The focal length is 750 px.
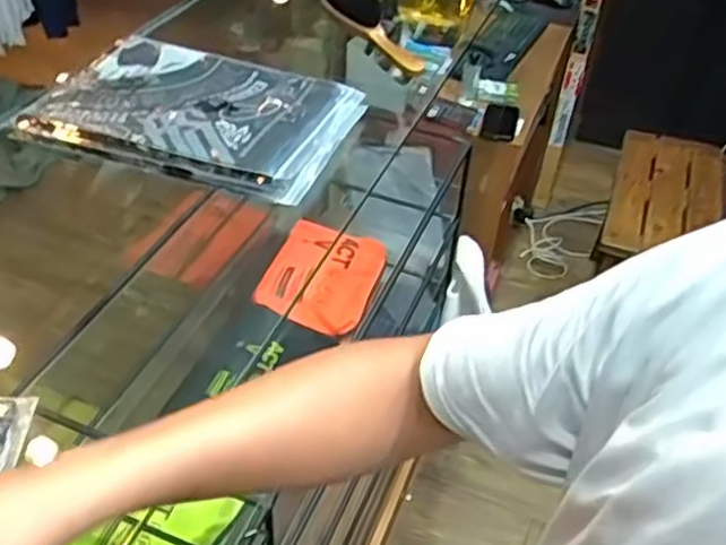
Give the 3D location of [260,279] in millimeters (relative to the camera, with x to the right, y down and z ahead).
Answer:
(-193, 14, 1410)

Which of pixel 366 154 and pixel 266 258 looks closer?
pixel 266 258

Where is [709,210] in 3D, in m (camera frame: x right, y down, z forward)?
(0.846, -0.150, 1.822)

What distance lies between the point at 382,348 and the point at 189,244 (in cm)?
102.6

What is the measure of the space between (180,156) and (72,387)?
1387 mm

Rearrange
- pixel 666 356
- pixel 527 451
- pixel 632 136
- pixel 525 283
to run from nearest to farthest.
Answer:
pixel 666 356 → pixel 527 451 → pixel 632 136 → pixel 525 283

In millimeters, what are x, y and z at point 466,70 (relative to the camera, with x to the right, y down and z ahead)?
(230, -450, 1663)

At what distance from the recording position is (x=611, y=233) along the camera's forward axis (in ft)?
5.893

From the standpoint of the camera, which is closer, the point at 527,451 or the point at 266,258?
the point at 527,451

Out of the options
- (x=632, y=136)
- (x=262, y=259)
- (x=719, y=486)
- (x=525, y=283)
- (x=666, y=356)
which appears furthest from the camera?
(x=525, y=283)

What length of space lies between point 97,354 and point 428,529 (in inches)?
43.42

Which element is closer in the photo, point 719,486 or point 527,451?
point 719,486

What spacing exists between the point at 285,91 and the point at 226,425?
478 millimetres

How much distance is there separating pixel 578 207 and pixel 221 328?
173.1 cm

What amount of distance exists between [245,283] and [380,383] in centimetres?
95.0

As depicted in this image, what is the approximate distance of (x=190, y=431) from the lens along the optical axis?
1.384 ft

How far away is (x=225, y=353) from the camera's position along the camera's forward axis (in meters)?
1.277

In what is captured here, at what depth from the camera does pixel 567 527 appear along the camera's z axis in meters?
0.329

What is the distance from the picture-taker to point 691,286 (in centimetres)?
30.4

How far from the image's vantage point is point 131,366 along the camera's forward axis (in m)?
2.204

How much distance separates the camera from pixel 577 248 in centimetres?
245.9

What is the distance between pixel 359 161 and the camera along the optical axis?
66.48 inches

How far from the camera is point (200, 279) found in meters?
1.481
